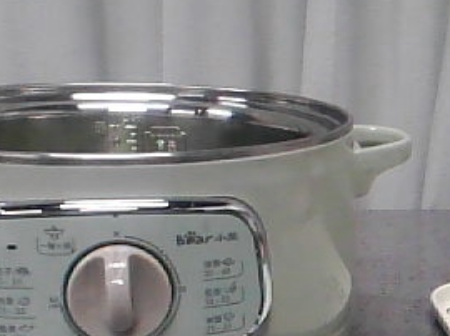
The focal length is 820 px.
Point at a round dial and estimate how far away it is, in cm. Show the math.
Position in the image: (119, 286)
Endpoints: (65, 294), (172, 294)
Size in the image = 172 - 65 = 107 px
Physical size ≈ 3.9 cm
Depth = focal length × physical size / size in the image = 820 × 3.9 / 107 = 29.9 cm
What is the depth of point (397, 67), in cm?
76.9
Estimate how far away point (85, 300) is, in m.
0.311
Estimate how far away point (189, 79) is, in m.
0.732
